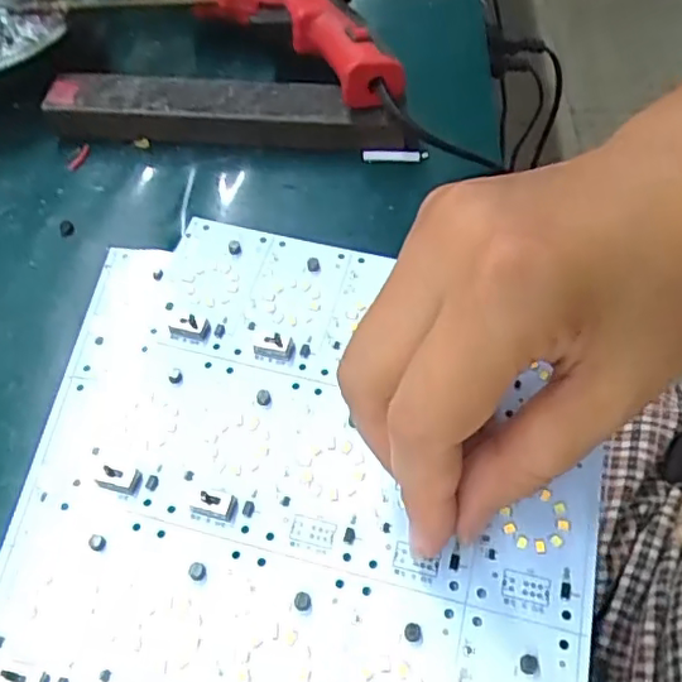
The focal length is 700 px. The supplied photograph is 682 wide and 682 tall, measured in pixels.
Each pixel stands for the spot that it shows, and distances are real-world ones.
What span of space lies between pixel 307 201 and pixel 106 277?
0.118 metres

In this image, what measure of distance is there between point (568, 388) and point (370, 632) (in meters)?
0.087

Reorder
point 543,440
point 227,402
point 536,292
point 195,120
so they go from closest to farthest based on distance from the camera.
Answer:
point 536,292 < point 543,440 < point 227,402 < point 195,120

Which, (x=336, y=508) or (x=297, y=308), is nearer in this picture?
(x=336, y=508)

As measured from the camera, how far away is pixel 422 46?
500 mm

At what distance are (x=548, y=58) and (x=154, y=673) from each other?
0.521m

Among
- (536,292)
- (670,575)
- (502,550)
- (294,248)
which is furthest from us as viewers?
(670,575)

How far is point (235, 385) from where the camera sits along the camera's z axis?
24.1cm

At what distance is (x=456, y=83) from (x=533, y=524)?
1.475 feet

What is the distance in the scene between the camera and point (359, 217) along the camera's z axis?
1.129 ft

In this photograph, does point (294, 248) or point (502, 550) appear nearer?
point (502, 550)

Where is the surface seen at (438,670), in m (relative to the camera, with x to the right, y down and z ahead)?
(0.027, 0.090, 0.192)

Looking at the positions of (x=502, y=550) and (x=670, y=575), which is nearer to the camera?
(x=502, y=550)

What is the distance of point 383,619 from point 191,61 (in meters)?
0.360

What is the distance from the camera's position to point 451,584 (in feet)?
0.670

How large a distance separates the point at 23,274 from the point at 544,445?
259 millimetres

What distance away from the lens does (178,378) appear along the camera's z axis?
0.242 m

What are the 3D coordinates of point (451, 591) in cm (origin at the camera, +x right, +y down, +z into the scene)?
(3.2, 7.2, 20.3)

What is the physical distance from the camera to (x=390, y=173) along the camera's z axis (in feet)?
1.216

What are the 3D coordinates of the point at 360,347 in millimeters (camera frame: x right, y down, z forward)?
(5, 2, 186)

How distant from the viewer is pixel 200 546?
0.691ft

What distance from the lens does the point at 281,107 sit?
0.365 meters

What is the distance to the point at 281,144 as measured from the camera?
0.371 metres
